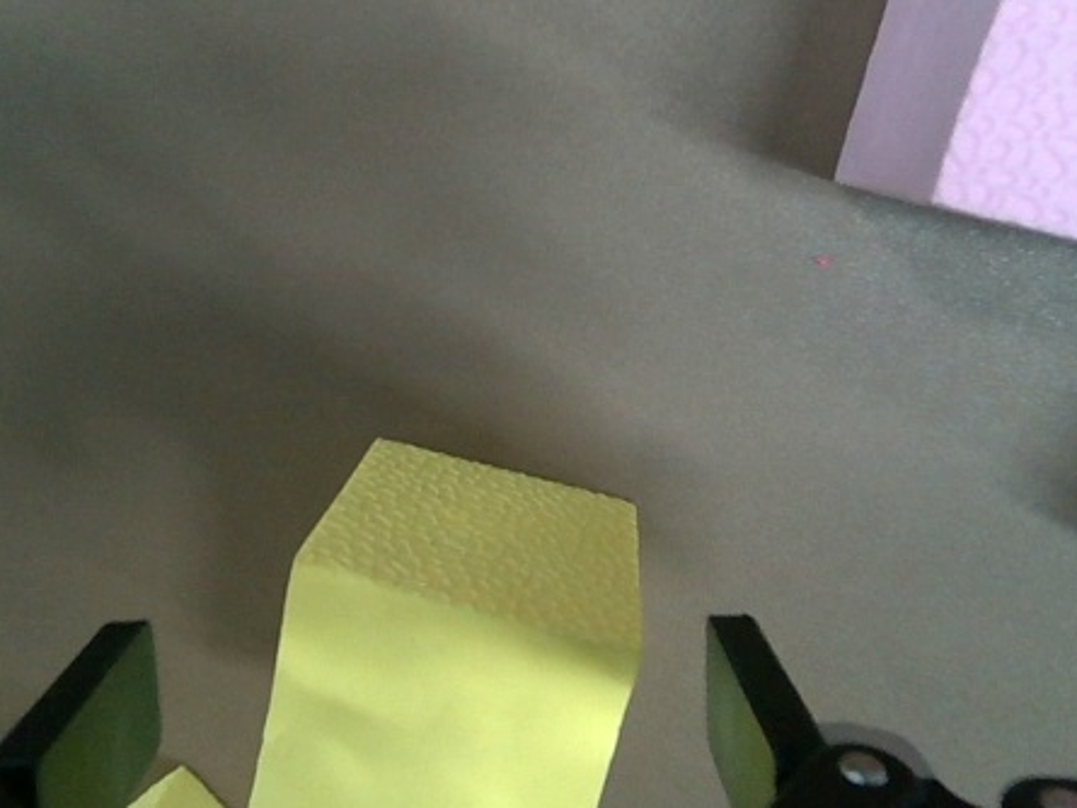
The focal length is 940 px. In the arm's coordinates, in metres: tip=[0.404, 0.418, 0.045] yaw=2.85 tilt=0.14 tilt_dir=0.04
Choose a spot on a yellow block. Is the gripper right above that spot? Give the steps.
Yellow block: at (458, 639)
Where the gripper would land: (431, 632)
Offset right in the picture ~ 0.006 m
Offset up in the picture ~ 0.004 m
Picture right, in the arm's axes = (cos(yaw), sin(yaw)) = (cos(2.85), sin(2.85)) = (-0.958, 0.287)
Picture up, in the arm's axes = (-sin(yaw), cos(yaw)) = (-0.287, -0.958)
Move = offset right * picture right + offset up * picture up = 0.006 * (-0.958, 0.287) + 0.004 * (-0.287, -0.958) = (-0.007, -0.002) m
Goal = tip + move = (0.404, 0.418) + (-0.007, -0.002) = (0.397, 0.416) m
Distance to move = sqrt((-0.007)**2 + (-0.002)**2) = 0.007 m
Lined up (within 0.02 m)? 0.007 < 0.02, so yes
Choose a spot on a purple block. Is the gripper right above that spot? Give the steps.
Purple block: at (1066, 68)
Where the gripper would land: (431, 632)
Offset right in the picture ~ 0.092 m
Offset up in the picture ~ 0.094 m
Picture right, in the arm's axes = (cos(yaw), sin(yaw)) = (cos(2.85), sin(2.85)) = (-0.958, 0.287)
Picture up, in the arm's axes = (-sin(yaw), cos(yaw)) = (-0.287, -0.958)
Move = offset right * picture right + offset up * picture up = 0.092 * (-0.958, 0.287) + 0.094 * (-0.287, -0.958) = (-0.115, -0.064) m
Goal = tip + move = (0.404, 0.418) + (-0.115, -0.064) = (0.289, 0.354) m
Distance to move = sqrt((-0.115)**2 + (-0.064)**2) = 0.132 m
Lined up (within 0.02 m)? 0.132 >= 0.02, so no
